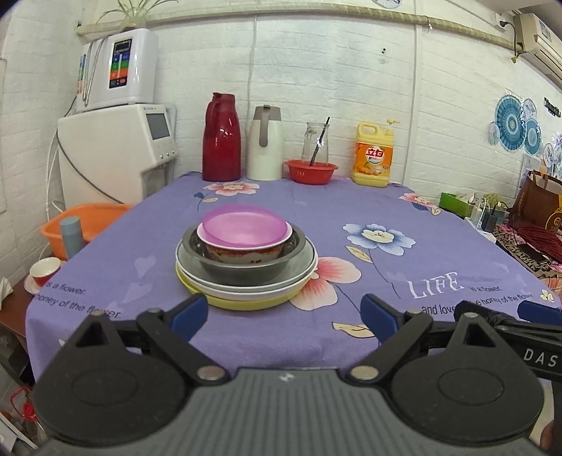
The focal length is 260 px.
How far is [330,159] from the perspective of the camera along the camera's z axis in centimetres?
100.6

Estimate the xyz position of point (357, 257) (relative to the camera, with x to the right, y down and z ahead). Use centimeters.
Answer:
(10.7, 3.9, 40.7)

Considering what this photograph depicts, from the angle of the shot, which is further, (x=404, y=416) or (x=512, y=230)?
(x=512, y=230)

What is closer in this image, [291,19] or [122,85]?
[122,85]

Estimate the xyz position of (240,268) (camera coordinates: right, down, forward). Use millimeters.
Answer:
(-48, 34, 249)

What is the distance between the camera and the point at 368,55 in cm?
83.7

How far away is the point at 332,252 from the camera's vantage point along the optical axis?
1.382 ft

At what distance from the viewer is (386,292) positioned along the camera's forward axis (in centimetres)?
32.2

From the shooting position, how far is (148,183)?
82.0 cm

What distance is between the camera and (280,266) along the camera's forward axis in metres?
0.266

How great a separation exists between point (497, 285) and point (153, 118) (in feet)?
3.402

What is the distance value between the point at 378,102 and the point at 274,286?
0.955m

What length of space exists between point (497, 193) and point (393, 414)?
1.557 m

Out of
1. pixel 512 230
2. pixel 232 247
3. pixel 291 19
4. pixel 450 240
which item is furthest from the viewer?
pixel 512 230

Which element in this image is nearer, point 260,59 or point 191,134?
point 260,59

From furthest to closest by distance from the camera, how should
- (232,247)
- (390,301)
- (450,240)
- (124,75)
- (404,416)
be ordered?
(124,75), (450,240), (390,301), (232,247), (404,416)

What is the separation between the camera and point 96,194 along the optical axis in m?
0.753

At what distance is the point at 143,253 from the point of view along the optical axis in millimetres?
362

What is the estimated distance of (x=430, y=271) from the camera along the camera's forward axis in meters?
0.374

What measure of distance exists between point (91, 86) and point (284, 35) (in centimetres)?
74.2

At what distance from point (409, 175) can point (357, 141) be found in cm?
32.0

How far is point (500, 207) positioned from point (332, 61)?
37.95 inches

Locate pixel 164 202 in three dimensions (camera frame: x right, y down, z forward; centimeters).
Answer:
(-30.8, -7.6, 59.1)
